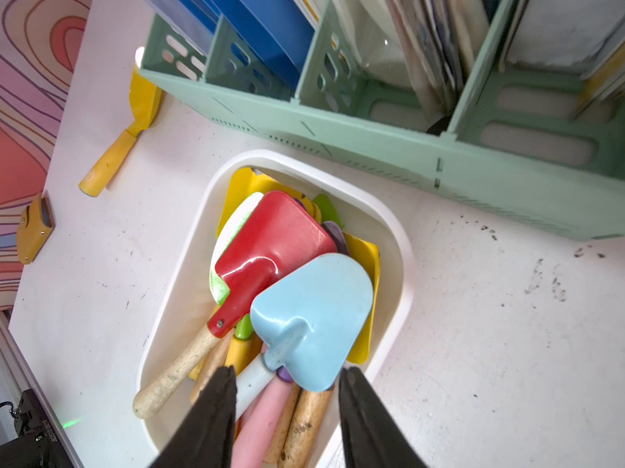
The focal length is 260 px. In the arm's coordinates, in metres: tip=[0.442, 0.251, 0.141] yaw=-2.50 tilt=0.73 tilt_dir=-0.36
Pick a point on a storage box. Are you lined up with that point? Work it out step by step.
Storage box: at (184, 289)
Spot straight below the gripper: (348, 336)
Error right in the picture ≈ -0.144 m
Error up in the picture ≈ 0.023 m
Picture right, in the arm's axes = (cos(yaw), sin(yaw)) = (cos(-2.50), sin(-2.50)) = (-0.801, -0.598)
Picture up, in the arm's axes = (-sin(yaw), cos(yaw)) = (0.598, -0.801)
Move = error right * picture right + error up * picture up = -0.144 * (-0.801, -0.598) + 0.023 * (0.598, -0.801) = (0.129, 0.068) m
Goal = tip + move = (0.442, 0.251) + (0.129, 0.068) = (0.571, 0.319) m
Length of the move = sqrt(0.129^2 + 0.068^2) = 0.146 m
Lined up (within 0.02 m)? 0.146 >= 0.02, so no
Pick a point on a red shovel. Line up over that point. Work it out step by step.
Red shovel: at (280, 239)
Spot straight below the gripper: (348, 336)
Error right in the picture ≈ -0.046 m
Error up in the picture ≈ 0.059 m
Picture right, in the arm's axes = (cos(yaw), sin(yaw)) = (cos(-2.50), sin(-2.50)) = (-0.801, -0.598)
Picture up, in the arm's axes = (-sin(yaw), cos(yaw)) = (0.598, -0.801)
Move = error right * picture right + error up * picture up = -0.046 * (-0.801, -0.598) + 0.059 * (0.598, -0.801) = (0.072, -0.020) m
Goal = tip + move = (0.442, 0.251) + (0.072, -0.020) = (0.514, 0.231) m
Length of the move = sqrt(0.072^2 + (-0.020)^2) = 0.075 m
Already lined up (within 0.02 m)? 0.075 >= 0.02, so no
